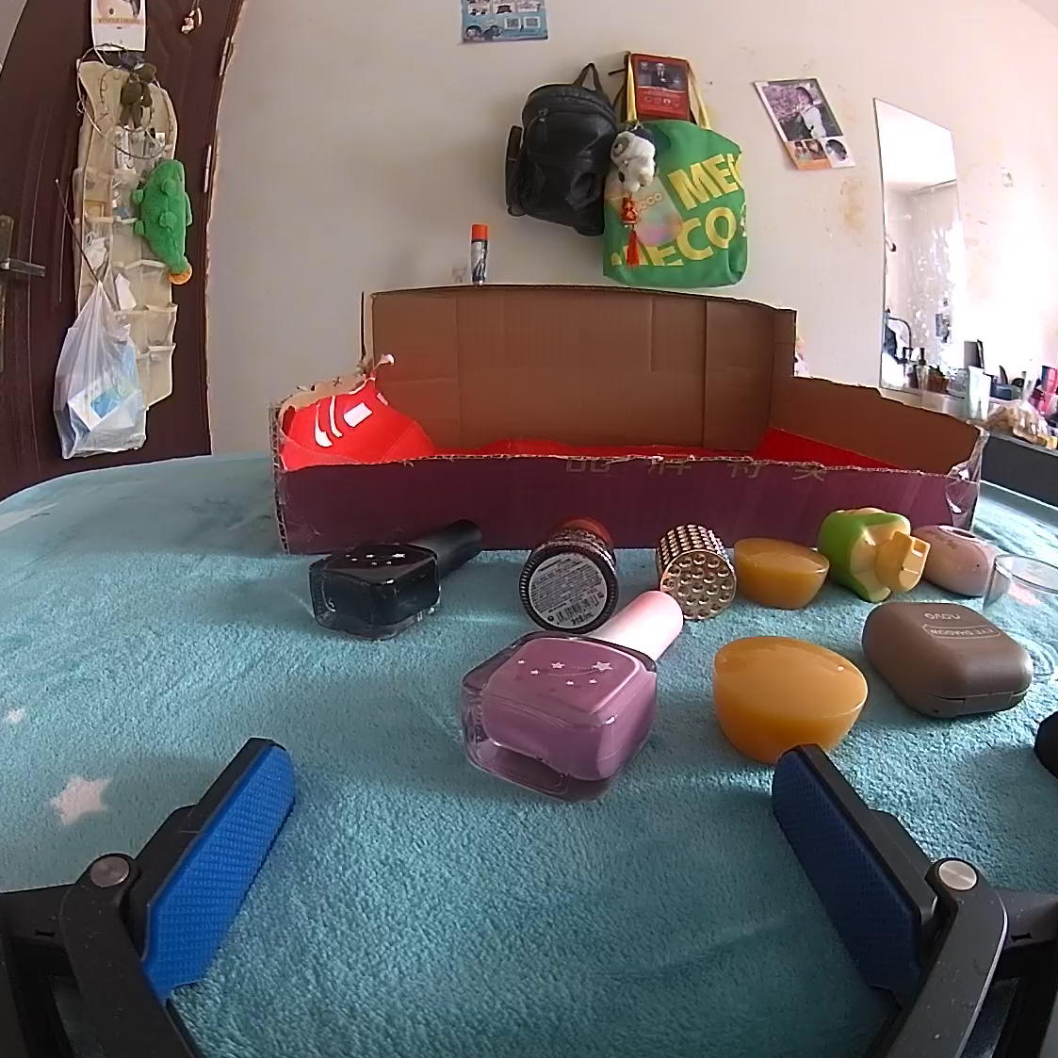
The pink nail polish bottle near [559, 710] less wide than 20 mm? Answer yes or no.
no

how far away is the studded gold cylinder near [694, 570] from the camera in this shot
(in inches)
~7.1 in

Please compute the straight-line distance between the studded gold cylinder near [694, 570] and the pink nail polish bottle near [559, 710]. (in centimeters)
~9.0 cm

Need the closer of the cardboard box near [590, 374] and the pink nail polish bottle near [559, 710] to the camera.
the pink nail polish bottle

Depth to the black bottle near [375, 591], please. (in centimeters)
~16.4 cm

